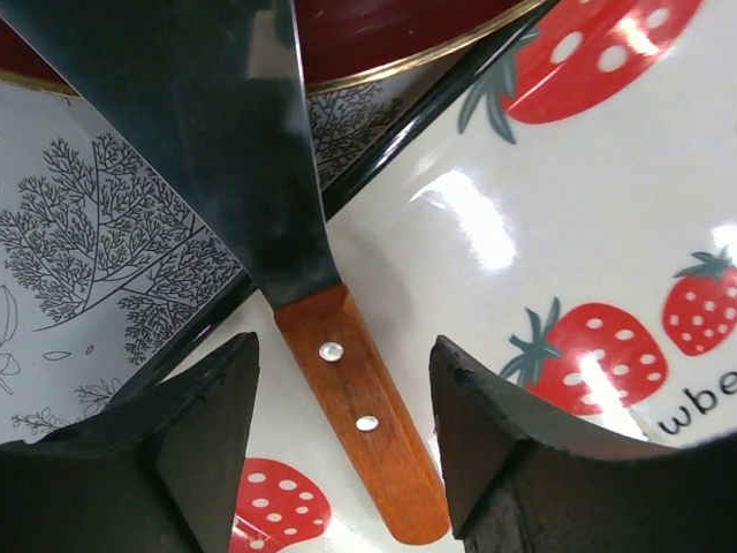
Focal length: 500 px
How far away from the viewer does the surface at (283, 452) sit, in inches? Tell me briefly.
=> The z-distance from the camera to the surface at (283, 452) is 7.1 inches.
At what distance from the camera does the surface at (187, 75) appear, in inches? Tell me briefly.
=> Measured from the camera, the surface at (187, 75) is 3.9 inches away.
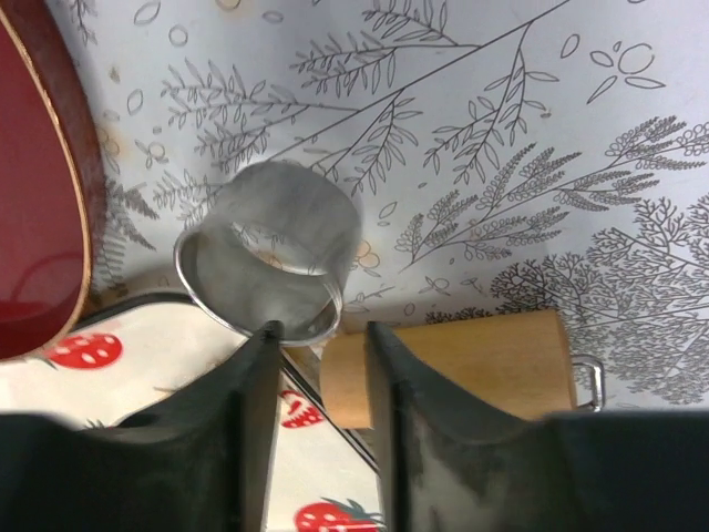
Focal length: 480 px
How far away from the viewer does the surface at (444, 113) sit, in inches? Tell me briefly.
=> The z-distance from the camera to the surface at (444, 113) is 6.0 inches.
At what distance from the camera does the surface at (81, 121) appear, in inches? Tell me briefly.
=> Measured from the camera, the surface at (81, 121) is 6.4 inches away.
